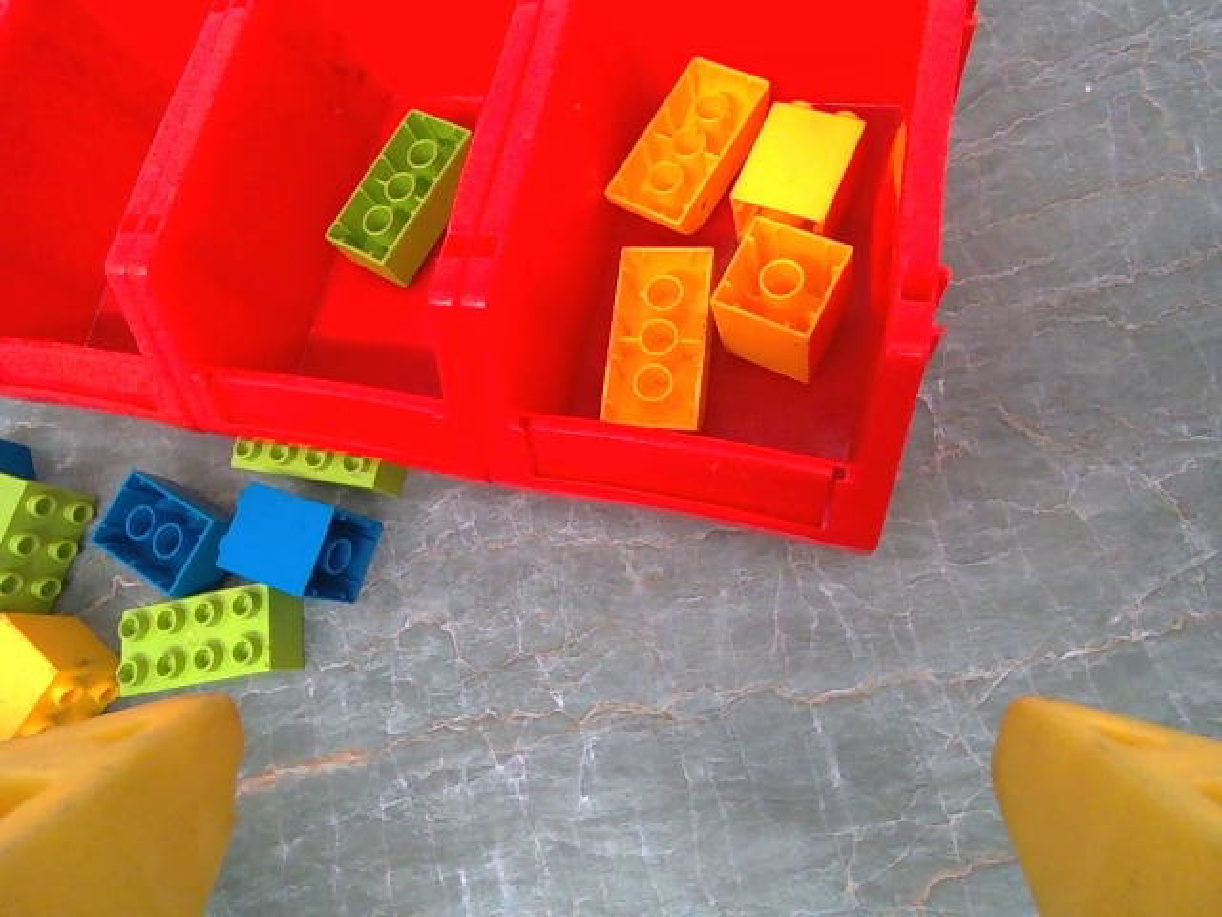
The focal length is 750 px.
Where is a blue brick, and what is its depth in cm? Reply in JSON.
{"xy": [291, 543], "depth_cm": 25.3}
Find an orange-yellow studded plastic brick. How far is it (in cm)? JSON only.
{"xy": [680, 167], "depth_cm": 26.2}
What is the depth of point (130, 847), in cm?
7.3
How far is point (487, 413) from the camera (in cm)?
22.3
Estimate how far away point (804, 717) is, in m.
0.229
